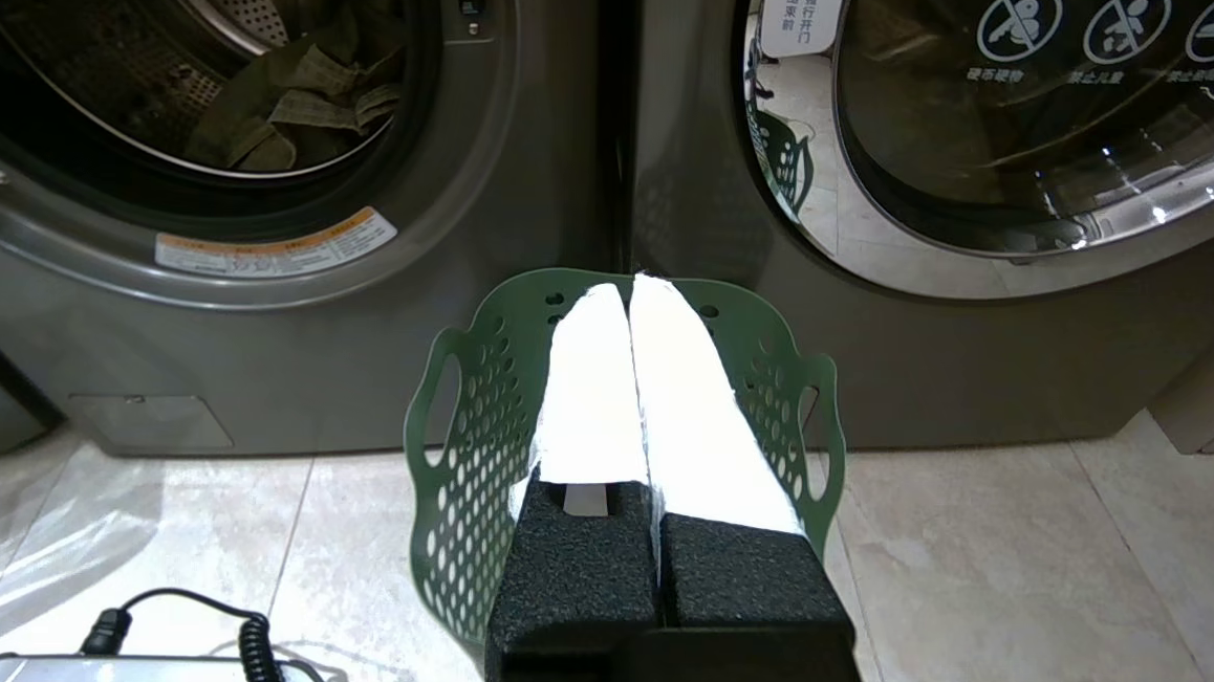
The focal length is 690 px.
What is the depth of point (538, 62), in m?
0.525
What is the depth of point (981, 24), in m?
0.475
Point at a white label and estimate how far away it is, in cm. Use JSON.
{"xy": [300, 256], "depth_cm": 66.5}
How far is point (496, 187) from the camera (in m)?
0.597
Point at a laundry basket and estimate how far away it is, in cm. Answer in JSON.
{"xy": [463, 476], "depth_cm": 61.8}
